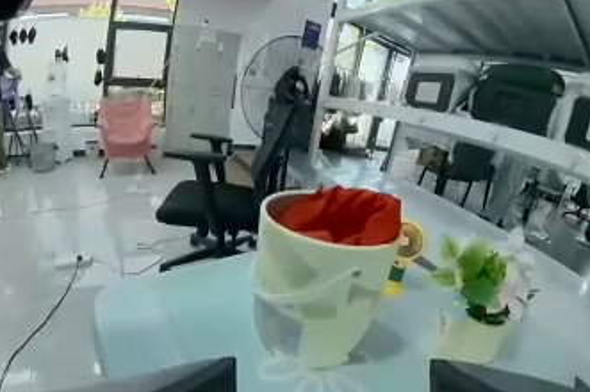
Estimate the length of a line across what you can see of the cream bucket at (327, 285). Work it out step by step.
Real size ~ 15.4 cm
Edges: (258, 252), (373, 311)
Apparent size = sqrt((373 - 258)**2 + (311 - 252)**2) = 129 px
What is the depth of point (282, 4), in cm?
331.3
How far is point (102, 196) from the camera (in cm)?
197.1
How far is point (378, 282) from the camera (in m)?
0.300
